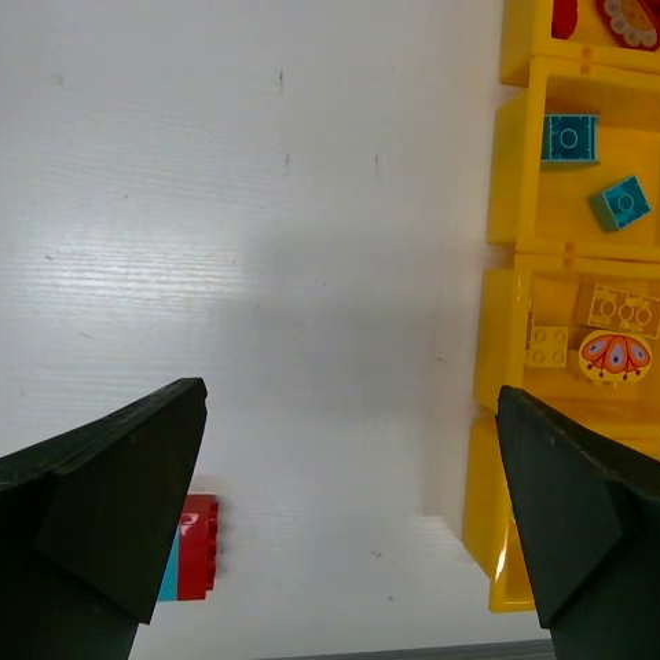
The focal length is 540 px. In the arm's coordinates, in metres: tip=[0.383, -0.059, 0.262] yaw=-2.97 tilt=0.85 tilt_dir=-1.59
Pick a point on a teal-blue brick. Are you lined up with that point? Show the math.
Teal-blue brick: pixel (569, 134)
Where the gripper would land if lowered vertically: (291, 338)
Offset right in the image ~ 0.190 m
Offset up in the image ~ 0.145 m
Image right, in the arm's axes = (cos(yaw), sin(yaw)) = (cos(-2.97), sin(-2.97)) = (-0.985, -0.171)
Image up, in the arm's axes = (-sin(yaw), cos(yaw)) = (0.171, -0.985)
Move = offset right * image right + offset up * image up = 0.190 * (-0.985, -0.171) + 0.145 * (0.171, -0.985) = (-0.162, -0.175) m
New position = tip + move = (0.383, -0.059) + (-0.162, -0.175) = (0.221, -0.234) m
Length of the move = sqrt((-0.162)**2 + (-0.175)**2) = 0.238 m
Lined up (within 0.02 m)? 0.238 >= 0.02, so no
